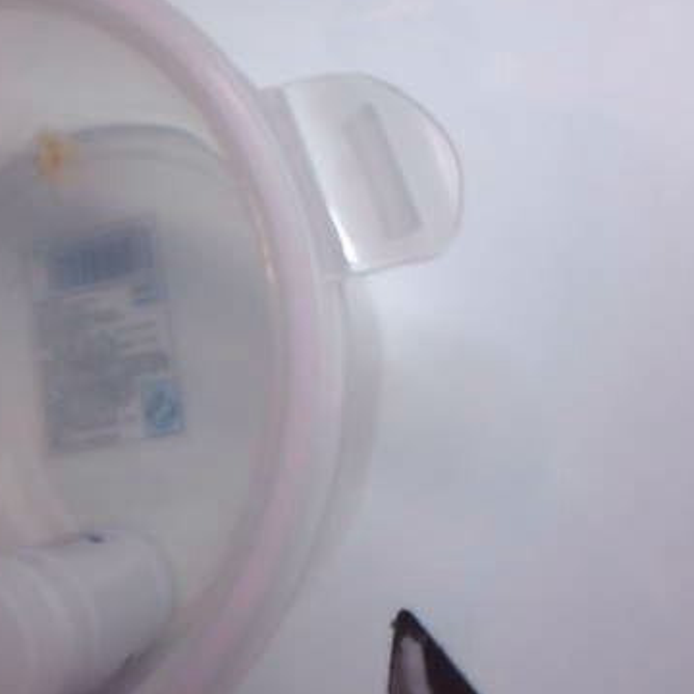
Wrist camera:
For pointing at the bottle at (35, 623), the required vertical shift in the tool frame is down.
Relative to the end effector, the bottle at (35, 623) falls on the left.
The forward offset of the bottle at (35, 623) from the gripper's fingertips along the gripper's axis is 4.0cm.
